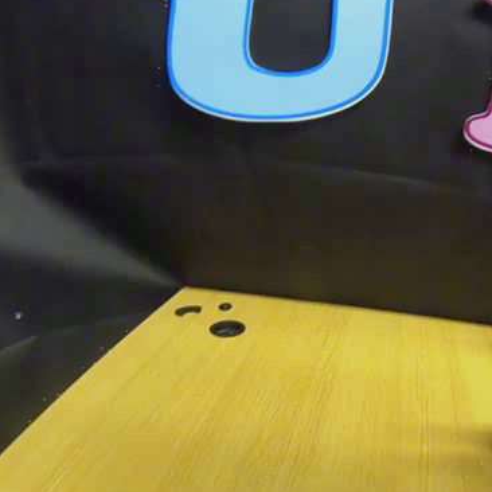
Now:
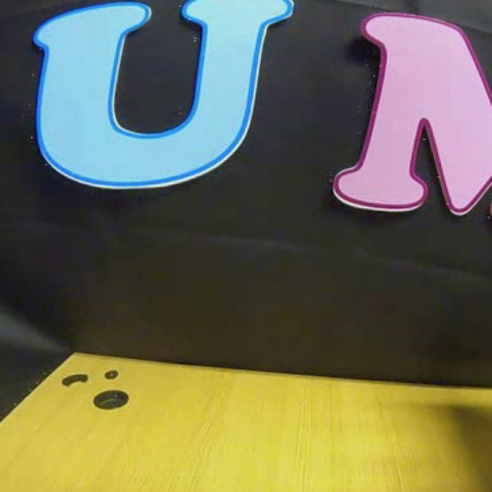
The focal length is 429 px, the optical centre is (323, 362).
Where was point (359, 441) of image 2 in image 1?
[478, 379]
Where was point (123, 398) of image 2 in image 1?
[237, 328]
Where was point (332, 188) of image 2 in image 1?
[463, 131]
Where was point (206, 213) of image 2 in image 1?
[340, 149]
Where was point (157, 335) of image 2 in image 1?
[279, 269]
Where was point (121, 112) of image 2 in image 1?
[256, 52]
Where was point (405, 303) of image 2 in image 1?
out of view
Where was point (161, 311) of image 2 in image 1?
[286, 245]
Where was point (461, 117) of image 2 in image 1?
out of view
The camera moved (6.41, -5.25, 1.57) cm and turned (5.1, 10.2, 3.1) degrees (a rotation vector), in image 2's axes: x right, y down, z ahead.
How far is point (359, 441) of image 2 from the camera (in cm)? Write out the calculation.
Same point in image 1: (478, 379)
Lens distortion: too large to triangulate
Depth: about 57.5 cm
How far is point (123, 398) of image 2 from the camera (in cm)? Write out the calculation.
Same point in image 1: (237, 328)
Lens distortion: too large to triangulate
Depth: about 60.3 cm
